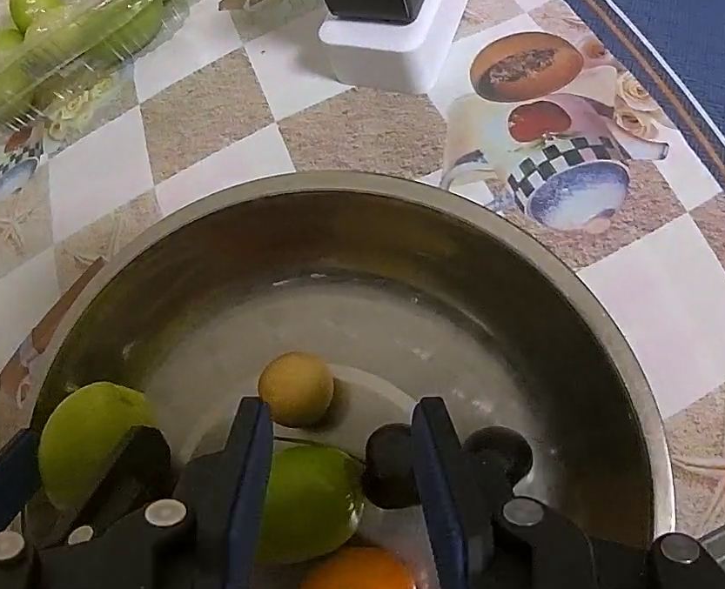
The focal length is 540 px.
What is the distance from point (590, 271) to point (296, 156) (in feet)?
0.433

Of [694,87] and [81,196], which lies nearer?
[694,87]

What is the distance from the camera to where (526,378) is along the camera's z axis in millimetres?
171

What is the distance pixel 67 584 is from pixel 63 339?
0.484 feet

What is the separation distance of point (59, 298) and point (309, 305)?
0.135 m

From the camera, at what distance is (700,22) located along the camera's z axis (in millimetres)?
200

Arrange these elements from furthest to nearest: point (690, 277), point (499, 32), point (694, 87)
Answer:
point (499, 32) > point (694, 87) > point (690, 277)

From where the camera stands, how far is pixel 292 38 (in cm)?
25.1

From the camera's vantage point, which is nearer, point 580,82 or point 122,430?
point 122,430

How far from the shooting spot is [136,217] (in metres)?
0.239

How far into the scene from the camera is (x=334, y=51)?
214mm

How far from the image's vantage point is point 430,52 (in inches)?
8.20

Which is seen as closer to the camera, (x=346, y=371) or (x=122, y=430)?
(x=122, y=430)

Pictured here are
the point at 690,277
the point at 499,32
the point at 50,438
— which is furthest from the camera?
the point at 499,32

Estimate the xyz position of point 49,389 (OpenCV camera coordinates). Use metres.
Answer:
(-0.125, 0.039, 0.186)

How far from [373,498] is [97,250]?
17.6cm

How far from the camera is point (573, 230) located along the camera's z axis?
0.188 metres

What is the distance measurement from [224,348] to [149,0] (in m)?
0.199

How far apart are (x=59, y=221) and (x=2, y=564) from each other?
234 millimetres

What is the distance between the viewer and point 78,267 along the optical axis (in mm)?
238

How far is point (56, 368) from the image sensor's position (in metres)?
0.188

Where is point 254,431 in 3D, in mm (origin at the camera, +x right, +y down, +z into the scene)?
(-22, 28, 107)

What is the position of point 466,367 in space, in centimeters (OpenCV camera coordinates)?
(3.6, 2.5, 18.0)
